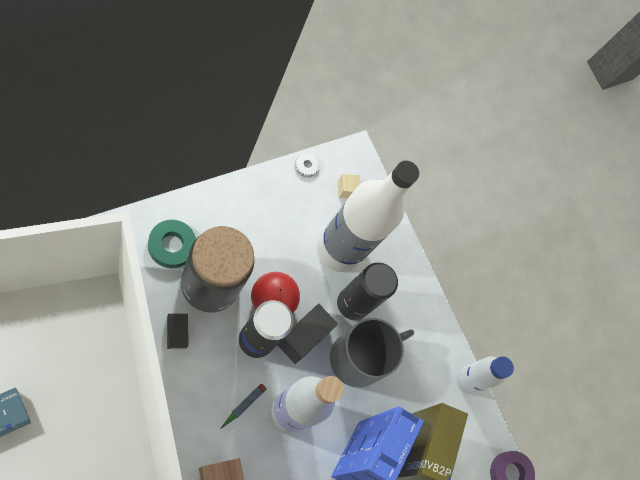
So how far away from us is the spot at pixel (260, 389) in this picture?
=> about 1137 mm
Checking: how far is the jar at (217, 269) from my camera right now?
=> about 1038 mm
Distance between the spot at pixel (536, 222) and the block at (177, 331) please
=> about 1620 mm
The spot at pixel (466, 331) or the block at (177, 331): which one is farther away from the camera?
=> the spot at pixel (466, 331)
